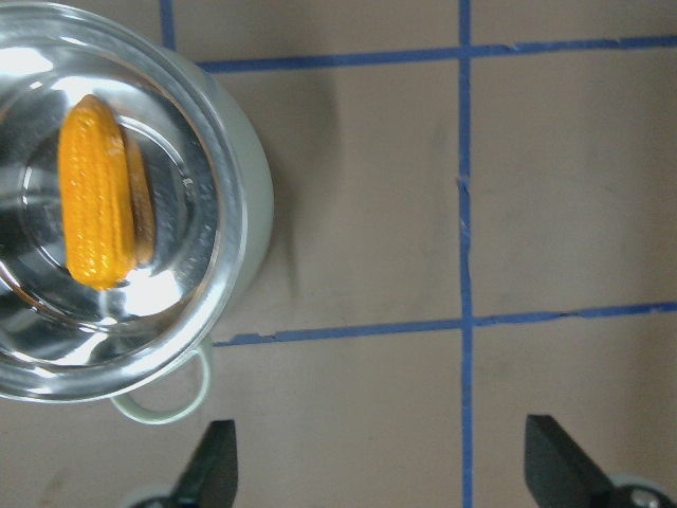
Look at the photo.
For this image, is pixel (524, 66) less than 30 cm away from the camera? No.
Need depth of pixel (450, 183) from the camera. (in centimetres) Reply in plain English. Relative to the camera, pixel (450, 183) sits at a depth of 42.5 cm.
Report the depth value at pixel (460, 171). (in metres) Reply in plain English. Pixel (460, 171) has a depth from the camera of 0.424 m.
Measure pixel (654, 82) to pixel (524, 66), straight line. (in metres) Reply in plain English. Pixel (654, 82) and pixel (524, 66) sit about 0.115 m from each other.
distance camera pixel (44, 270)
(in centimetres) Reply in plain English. Pixel (44, 270) is at a depth of 37.5 cm.
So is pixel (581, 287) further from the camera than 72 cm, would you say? No.
